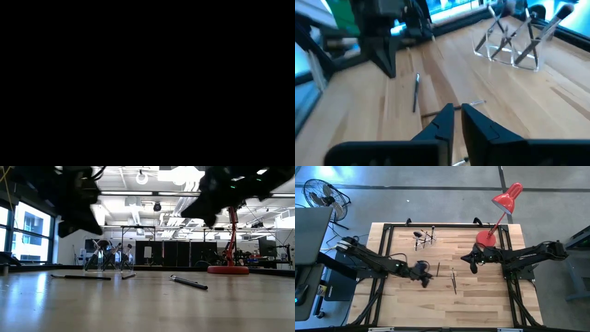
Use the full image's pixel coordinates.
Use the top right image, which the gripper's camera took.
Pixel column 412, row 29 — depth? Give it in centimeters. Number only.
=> 56
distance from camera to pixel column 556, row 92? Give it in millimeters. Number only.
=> 282
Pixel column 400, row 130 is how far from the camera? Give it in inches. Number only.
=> 12
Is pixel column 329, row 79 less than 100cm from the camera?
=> Yes
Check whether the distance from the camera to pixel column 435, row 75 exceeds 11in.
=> Yes
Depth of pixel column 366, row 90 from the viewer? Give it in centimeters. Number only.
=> 44
